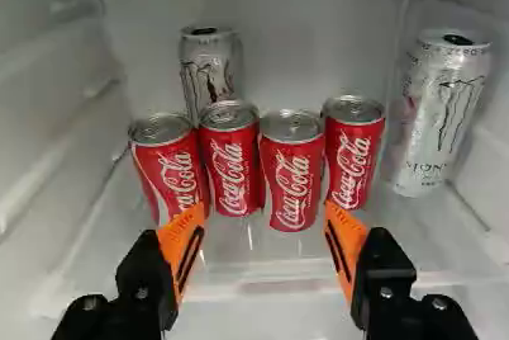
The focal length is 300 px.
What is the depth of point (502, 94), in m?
0.25
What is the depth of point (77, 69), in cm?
30.9
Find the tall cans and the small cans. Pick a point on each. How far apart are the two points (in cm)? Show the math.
Tall cans: pixel (441, 118), depth ≈ 25.4 cm
Small cans: pixel (294, 175), depth ≈ 24.2 cm
Offset across the image ≈ 13.4 cm
Depth offset = 25.4 - 24.2 = 1.2 cm
Total distance = √(offset across the image² + depth offset²) = √(13.4² + 1.2²) = 13.5 cm
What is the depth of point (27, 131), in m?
0.24
